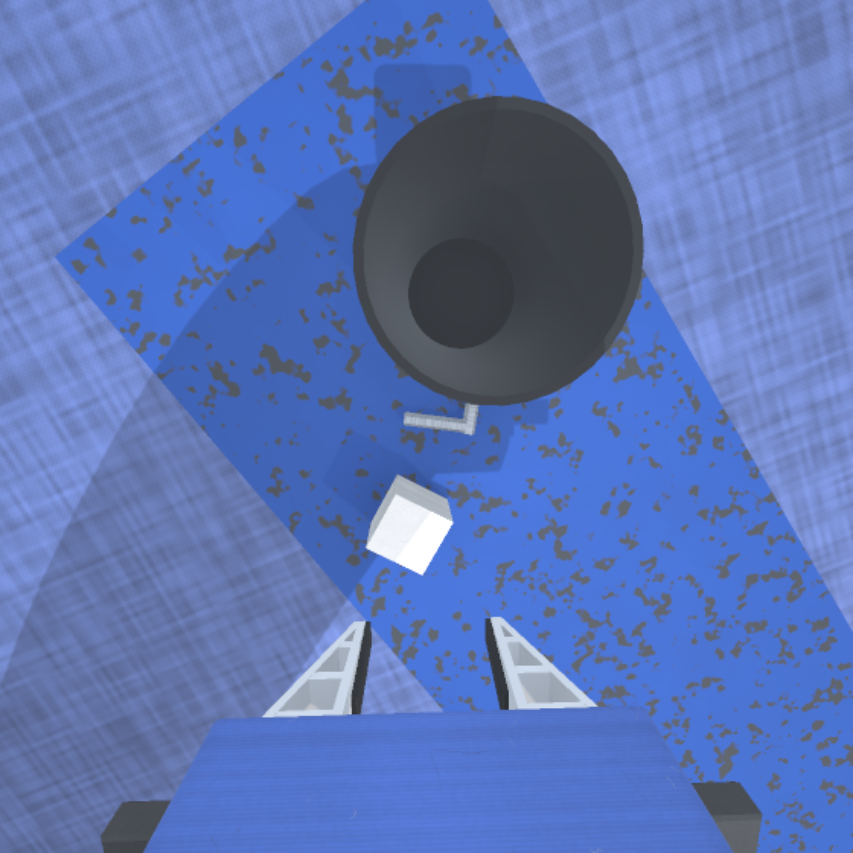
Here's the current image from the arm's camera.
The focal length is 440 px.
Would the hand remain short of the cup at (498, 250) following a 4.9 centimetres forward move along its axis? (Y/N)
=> Y.
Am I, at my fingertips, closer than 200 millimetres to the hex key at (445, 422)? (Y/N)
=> Y.
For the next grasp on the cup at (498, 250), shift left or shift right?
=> right
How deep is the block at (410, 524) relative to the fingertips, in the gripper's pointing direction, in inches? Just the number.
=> 3.5
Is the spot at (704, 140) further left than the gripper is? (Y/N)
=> N.
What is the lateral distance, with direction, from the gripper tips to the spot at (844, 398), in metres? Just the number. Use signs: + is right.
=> 0.229
